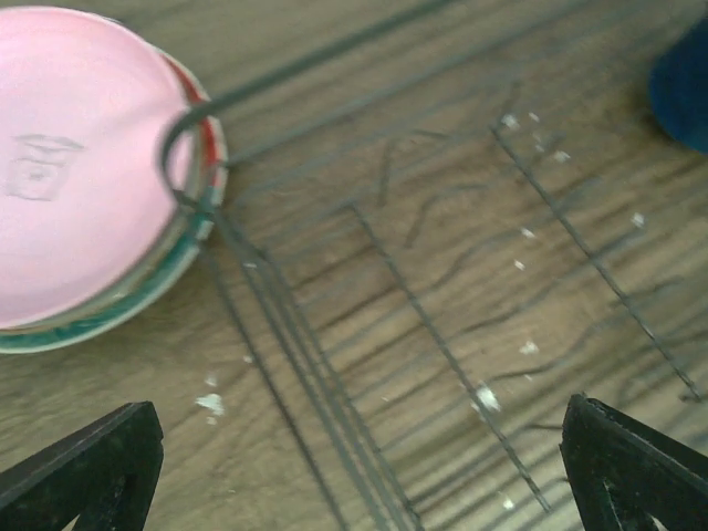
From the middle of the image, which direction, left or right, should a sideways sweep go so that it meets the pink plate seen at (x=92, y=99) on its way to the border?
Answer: Left.
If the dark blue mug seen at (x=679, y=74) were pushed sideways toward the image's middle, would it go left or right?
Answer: Left.
